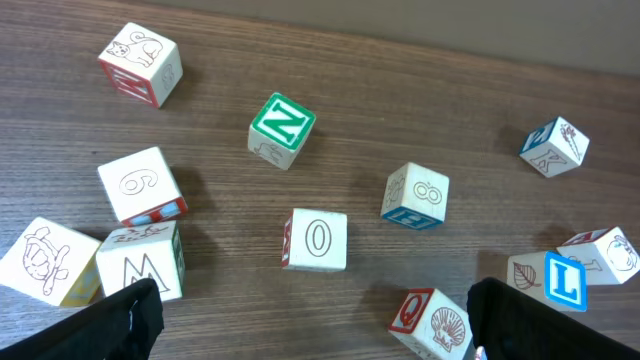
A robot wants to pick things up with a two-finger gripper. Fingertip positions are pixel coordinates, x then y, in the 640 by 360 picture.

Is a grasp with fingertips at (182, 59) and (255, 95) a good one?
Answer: No

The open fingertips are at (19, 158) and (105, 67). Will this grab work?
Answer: No

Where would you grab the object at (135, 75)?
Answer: [[128, 122], [185, 43]]

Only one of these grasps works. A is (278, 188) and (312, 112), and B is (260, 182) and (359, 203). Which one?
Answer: A

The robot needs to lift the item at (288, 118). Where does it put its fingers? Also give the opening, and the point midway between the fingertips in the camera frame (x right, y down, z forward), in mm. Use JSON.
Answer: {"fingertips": [[244, 119], [314, 159]], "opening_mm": 54, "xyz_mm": [-27, -28, 217]}

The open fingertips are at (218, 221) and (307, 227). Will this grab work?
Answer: No

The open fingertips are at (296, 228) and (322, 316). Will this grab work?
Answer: No

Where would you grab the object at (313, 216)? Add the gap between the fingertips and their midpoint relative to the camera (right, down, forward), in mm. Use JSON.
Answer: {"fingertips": [[265, 243], [351, 248]], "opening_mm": 53, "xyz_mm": [-7, 40, 196]}

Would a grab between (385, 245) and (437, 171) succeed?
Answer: Yes

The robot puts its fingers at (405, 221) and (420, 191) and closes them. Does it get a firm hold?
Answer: No

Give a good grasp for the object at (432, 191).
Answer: [[364, 167], [453, 210]]

